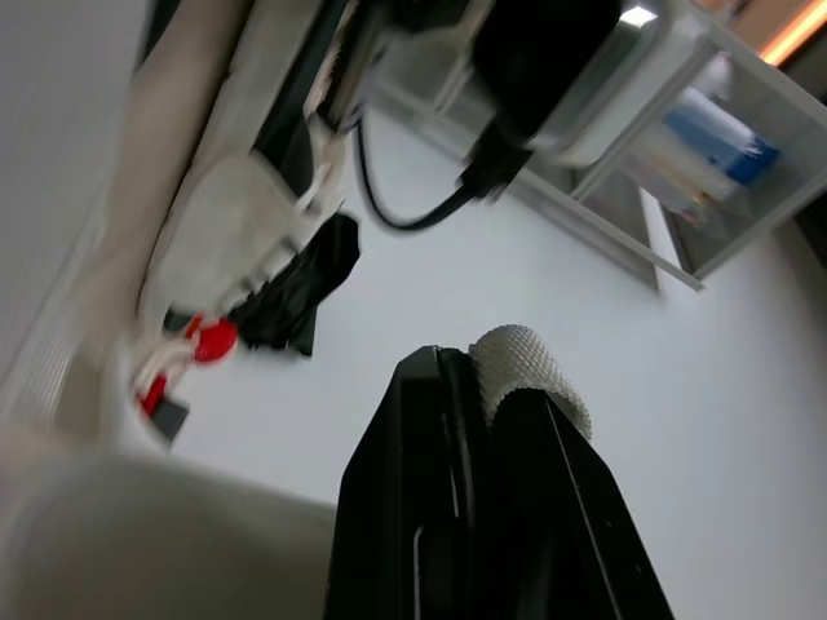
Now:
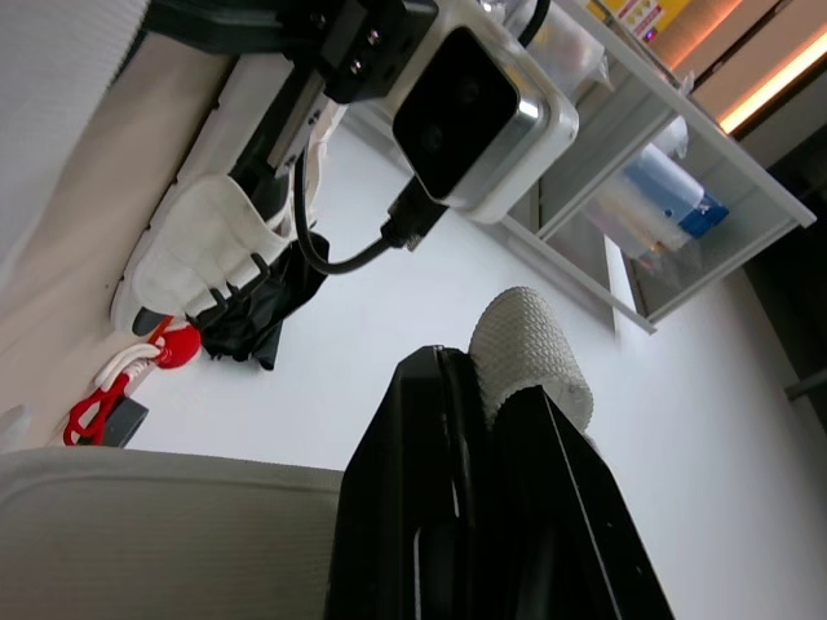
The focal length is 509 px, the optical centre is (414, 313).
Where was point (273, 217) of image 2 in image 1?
[303, 196]
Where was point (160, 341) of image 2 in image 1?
[196, 335]
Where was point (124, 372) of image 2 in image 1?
[161, 373]
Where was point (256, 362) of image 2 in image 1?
[294, 350]
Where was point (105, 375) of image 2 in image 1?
[142, 377]
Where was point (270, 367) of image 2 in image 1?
[309, 354]
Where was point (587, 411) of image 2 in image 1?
on the gripper
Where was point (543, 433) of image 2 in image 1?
on the gripper
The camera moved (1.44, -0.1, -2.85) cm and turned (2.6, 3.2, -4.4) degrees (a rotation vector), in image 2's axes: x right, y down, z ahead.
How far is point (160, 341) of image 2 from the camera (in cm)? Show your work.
In image 1: (196, 335)
Lens distortion: small
Corrected for the turn = (196, 335) rotated by (-2.6, -3.2, 4.4) degrees = (159, 341)
Disparity in x = 159 - 160 = -1 px, too small to triangulate
Depth: about 53.8 cm
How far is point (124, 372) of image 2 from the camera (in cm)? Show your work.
In image 1: (161, 373)
Lens distortion: small
Corrected for the turn = (161, 373) rotated by (-2.6, -3.2, 4.4) degrees = (118, 377)
Disparity in x = 118 - 124 = -6 px, too small to triangulate
Depth: about 47.5 cm
